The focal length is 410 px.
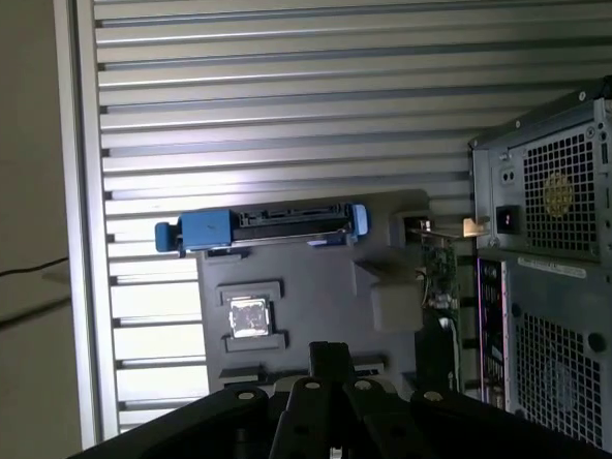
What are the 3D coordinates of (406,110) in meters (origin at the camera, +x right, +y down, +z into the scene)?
(0.093, -0.111, 0.380)

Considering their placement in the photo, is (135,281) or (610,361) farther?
(135,281)

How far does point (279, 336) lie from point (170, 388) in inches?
4.67

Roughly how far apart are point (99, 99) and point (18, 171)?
1059 mm

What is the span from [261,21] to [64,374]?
1280 millimetres

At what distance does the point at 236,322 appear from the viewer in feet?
1.184

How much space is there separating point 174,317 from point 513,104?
0.373 metres

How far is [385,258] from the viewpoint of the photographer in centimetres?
37.5

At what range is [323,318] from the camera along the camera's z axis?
1.226 ft

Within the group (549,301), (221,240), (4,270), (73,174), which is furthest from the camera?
(4,270)

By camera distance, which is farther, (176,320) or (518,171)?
(176,320)

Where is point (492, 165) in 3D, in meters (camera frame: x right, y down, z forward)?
(0.166, -0.057, 0.365)

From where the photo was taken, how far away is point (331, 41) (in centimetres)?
37.7

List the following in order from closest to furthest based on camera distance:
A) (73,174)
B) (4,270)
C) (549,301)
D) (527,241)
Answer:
(549,301) → (527,241) → (73,174) → (4,270)

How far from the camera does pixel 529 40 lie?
38.0 centimetres

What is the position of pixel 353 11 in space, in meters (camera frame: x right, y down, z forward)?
(0.043, -0.202, 0.377)

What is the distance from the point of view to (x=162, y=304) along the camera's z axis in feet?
1.239

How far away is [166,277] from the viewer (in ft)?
1.238

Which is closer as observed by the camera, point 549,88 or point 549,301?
point 549,301

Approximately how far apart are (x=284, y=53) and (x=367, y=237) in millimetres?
186

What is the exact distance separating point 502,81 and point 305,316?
28.5cm

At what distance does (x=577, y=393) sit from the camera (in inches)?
9.79

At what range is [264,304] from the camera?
0.362 m
